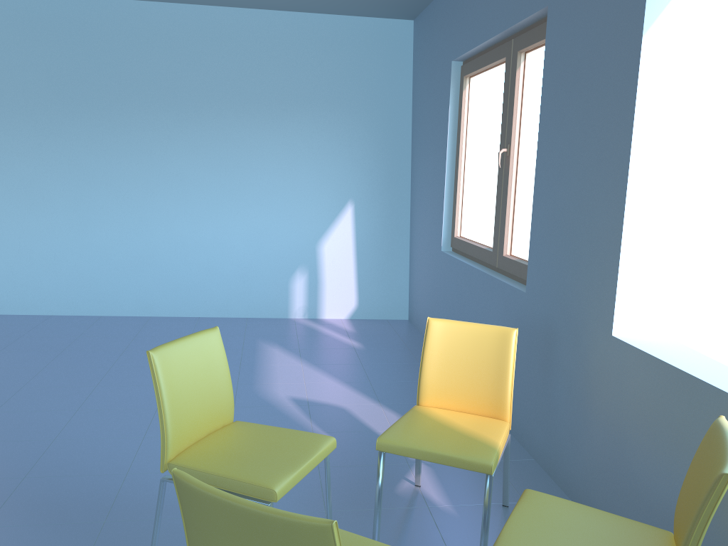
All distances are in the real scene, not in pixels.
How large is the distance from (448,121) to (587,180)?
2.00 meters

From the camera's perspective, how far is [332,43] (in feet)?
17.1

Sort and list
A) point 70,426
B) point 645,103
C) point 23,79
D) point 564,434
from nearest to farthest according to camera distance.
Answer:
point 645,103 < point 564,434 < point 70,426 < point 23,79

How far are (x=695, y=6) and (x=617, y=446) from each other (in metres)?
1.47

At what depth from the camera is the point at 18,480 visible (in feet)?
8.12

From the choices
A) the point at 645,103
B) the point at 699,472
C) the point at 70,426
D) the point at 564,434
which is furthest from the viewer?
the point at 70,426

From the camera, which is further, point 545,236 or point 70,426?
point 70,426

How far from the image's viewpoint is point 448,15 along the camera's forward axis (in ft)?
13.9

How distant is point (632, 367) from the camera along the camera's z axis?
207 centimetres

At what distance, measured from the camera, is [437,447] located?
202 centimetres

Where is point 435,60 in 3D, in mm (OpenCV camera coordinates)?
(519, -1541, 4579)

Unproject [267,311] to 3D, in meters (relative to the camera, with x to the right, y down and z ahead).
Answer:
(-0.80, 0.32, 5.25)

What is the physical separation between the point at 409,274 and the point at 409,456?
132 inches

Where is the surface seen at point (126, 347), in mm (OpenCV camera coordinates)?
(-1615, 506, 4295)

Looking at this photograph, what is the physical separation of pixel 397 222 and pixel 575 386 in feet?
10.0

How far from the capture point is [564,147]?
101 inches

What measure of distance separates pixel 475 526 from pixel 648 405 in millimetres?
755

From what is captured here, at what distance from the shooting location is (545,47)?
9.01ft

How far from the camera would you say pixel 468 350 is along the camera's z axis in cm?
235

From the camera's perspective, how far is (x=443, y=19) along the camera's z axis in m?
4.37

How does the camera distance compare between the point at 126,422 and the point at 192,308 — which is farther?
the point at 192,308

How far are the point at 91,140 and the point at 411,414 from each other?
12.6 feet
